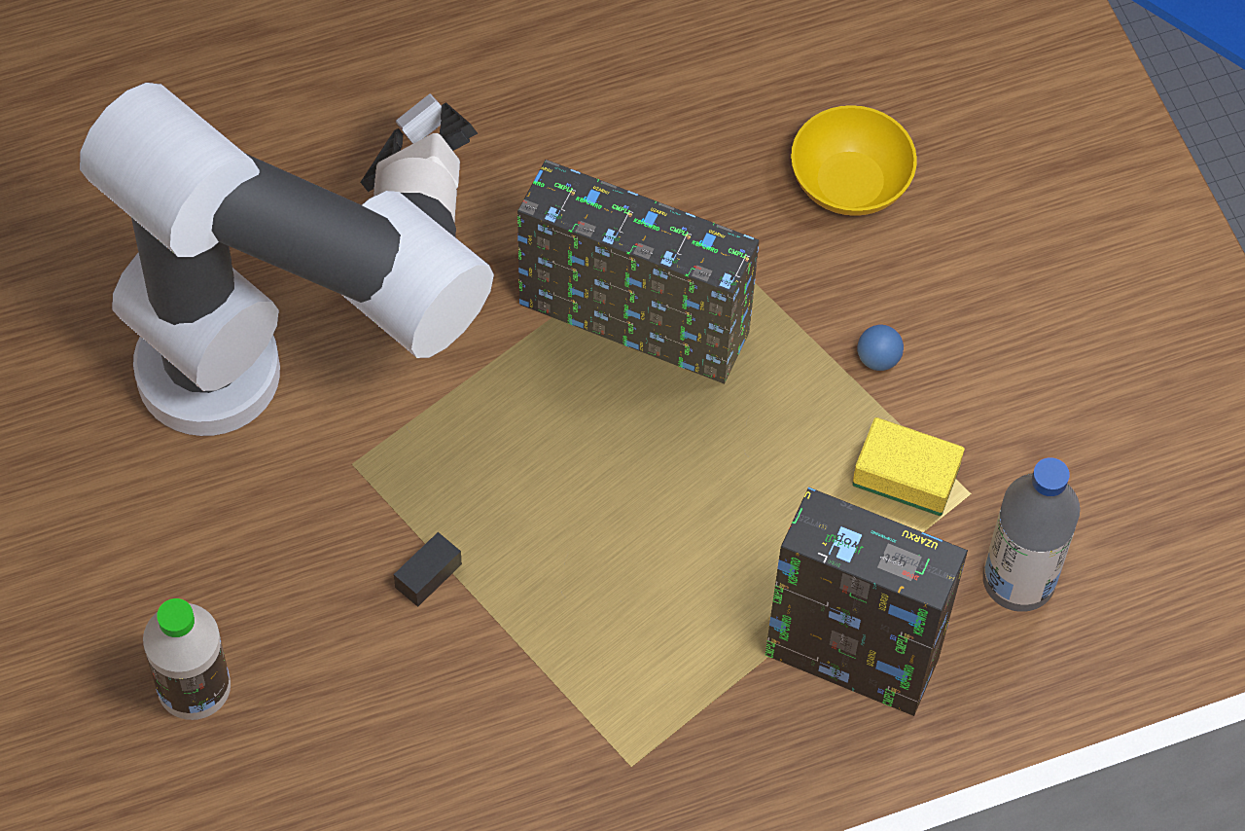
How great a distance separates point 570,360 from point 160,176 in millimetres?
511

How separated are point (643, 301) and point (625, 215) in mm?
87

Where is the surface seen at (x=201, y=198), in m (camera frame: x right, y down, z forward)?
(-0.342, -0.177, 2.469)

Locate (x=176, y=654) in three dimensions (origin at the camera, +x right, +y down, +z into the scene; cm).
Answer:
(-37.4, 20.0, 255.0)

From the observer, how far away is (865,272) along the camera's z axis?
2880 mm

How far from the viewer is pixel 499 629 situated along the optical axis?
8.845 feet

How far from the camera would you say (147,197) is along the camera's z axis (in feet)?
8.10

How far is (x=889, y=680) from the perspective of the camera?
2.62 metres

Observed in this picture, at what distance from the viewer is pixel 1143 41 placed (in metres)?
3.87

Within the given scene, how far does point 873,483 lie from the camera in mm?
2749

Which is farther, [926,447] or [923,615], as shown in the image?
[926,447]

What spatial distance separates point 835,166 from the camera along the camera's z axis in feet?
9.62

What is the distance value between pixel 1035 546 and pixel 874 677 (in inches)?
7.08

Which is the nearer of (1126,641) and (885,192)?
(1126,641)

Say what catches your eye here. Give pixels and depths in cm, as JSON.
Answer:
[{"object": "box", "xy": [863, 600], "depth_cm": 251.4}, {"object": "ball", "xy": [880, 347], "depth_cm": 279.4}]

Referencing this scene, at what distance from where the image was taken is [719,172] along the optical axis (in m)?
2.93

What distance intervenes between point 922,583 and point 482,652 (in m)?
0.43

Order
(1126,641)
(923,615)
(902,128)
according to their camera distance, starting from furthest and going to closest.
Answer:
(902,128), (1126,641), (923,615)
